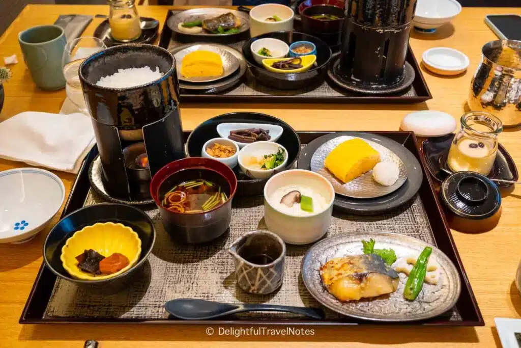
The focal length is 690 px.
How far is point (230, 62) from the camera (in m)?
1.084
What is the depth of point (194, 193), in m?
0.778
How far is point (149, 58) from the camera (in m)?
0.779
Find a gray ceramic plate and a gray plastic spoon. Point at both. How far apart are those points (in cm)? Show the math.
Gray ceramic plate: pixel (389, 302), depth ≈ 69.4 cm
Gray plastic spoon: pixel (227, 309), depth ≈ 68.9 cm
Offset in the image plane ≈ 16.3 cm
Depth offset = 69.4 - 68.9 = 0.5 cm
Distance = √(offset in the image plane² + depth offset²) = √(16.3² + 0.5²) = 16.3 cm
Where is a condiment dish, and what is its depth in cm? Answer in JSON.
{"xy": [91, 219], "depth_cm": 74.5}
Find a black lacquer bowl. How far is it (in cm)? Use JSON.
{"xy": [244, 117], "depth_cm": 91.8}
